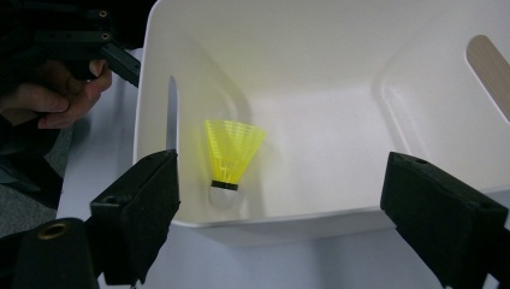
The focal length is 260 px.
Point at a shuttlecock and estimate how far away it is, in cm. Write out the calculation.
Location: (236, 137)
Edge pixels: (235, 122), (235, 199)
Span in pixels = 199 - 122 = 77 px
Physical span: about 7.7 cm
Distance = focal length * physical span / span in pixels = 260 * 7.7 / 77 = 26.0 cm
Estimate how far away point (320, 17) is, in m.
0.241
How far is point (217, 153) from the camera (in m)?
0.242
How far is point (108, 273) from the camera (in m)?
0.068
